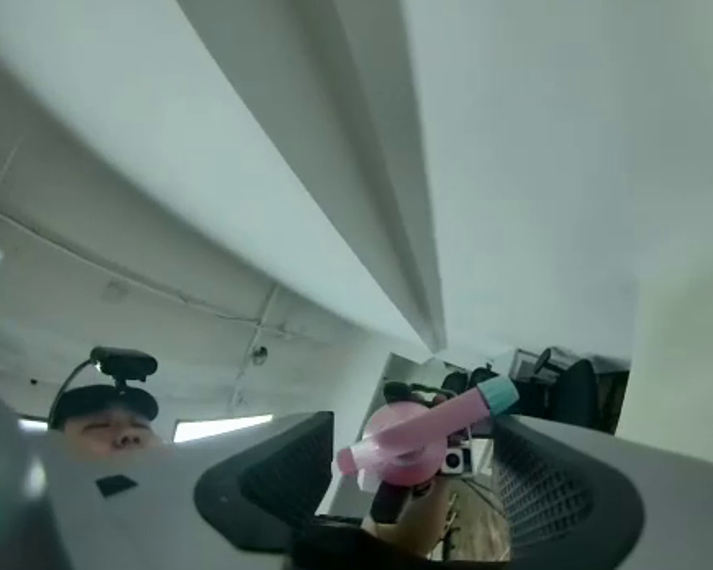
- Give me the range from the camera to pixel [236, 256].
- Approximately 189 cm.
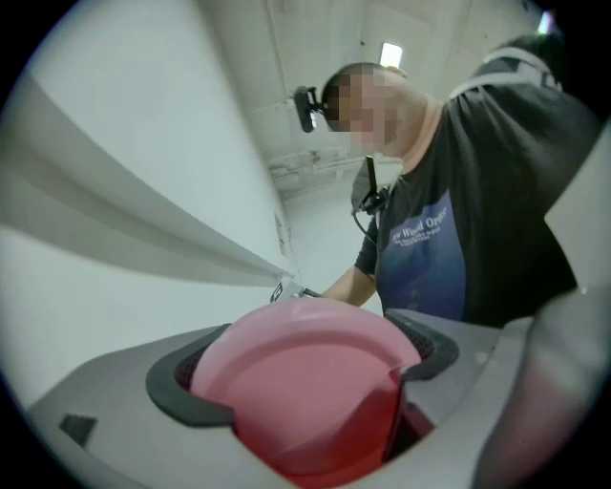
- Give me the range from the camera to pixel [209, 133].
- Approximately 45 cm.
